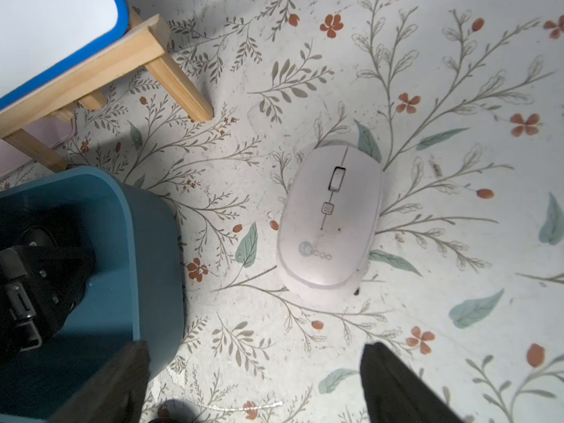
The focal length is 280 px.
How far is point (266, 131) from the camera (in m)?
0.224
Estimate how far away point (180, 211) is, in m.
0.248
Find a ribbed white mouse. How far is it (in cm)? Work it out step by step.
Position in the image: (332, 209)
Edges: (282, 214), (373, 234)
Size in pixels = √((373 - 282)² + (234 - 214)²) = 93 px
Real size ≈ 5.8 cm
Depth = focal length · real size / size in pixels = 280 · 5.8 / 93 = 17.5 cm
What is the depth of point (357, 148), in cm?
19.8
